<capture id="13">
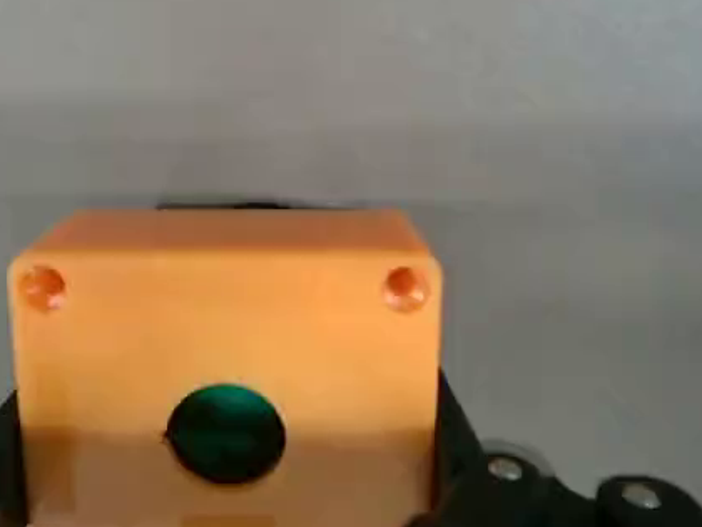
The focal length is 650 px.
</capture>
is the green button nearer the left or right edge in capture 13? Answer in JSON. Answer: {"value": "left"}
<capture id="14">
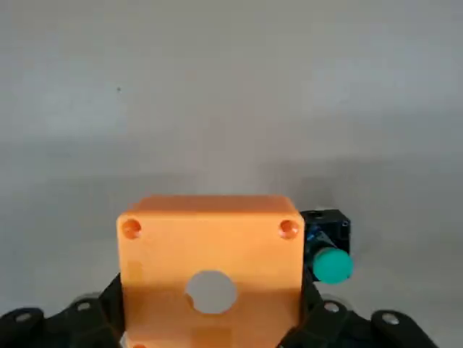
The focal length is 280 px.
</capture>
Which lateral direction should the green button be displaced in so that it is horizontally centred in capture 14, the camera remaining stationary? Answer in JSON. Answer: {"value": "left"}
